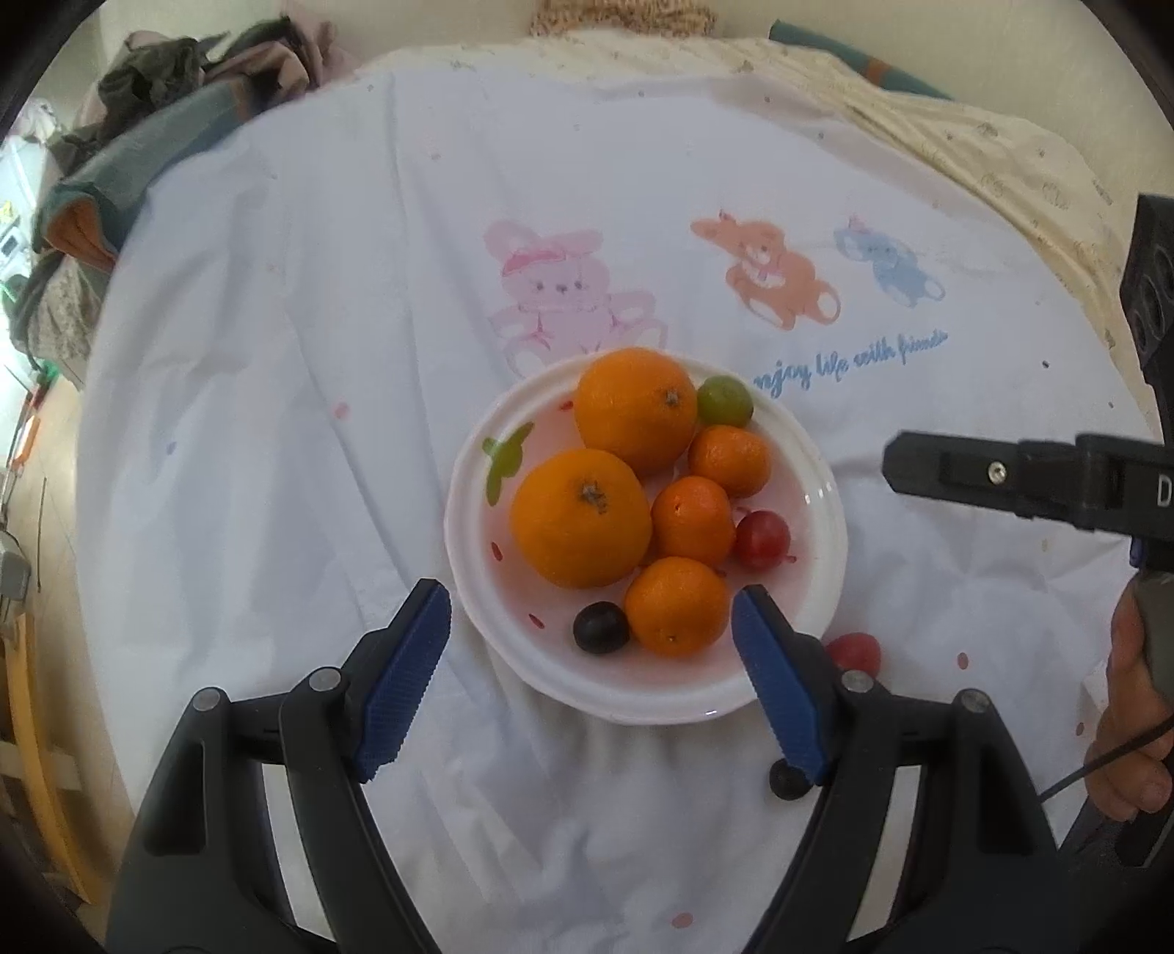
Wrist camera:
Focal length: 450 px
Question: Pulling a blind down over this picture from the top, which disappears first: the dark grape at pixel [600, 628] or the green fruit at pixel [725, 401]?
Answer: the green fruit

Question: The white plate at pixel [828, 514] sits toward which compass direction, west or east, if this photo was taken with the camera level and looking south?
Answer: west

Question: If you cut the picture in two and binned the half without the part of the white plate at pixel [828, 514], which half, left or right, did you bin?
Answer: left

